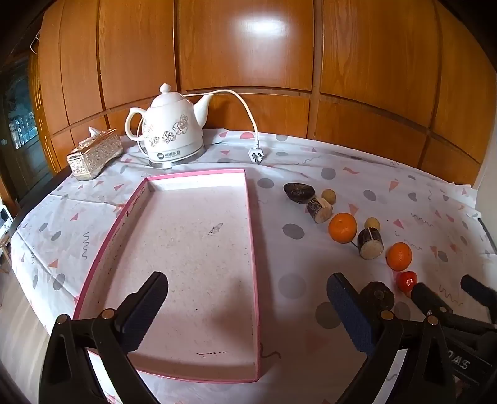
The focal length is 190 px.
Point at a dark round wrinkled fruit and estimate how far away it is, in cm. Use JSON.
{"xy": [299, 192], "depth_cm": 28.0}
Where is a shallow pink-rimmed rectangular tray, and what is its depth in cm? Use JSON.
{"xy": [183, 226], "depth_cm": 25.5}
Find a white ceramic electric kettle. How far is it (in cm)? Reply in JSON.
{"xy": [173, 122], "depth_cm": 35.2}
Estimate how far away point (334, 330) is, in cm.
14.8
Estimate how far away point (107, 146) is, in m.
0.44
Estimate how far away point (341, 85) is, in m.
0.35
